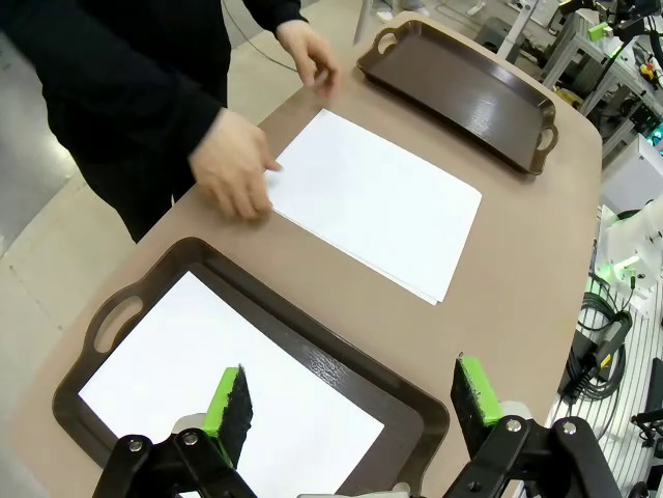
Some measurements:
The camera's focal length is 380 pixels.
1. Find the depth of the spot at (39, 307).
120cm.
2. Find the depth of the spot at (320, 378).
41cm.
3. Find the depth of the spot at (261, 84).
186cm.
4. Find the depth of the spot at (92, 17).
32cm.
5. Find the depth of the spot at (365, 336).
45cm.
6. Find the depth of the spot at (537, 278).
52cm.
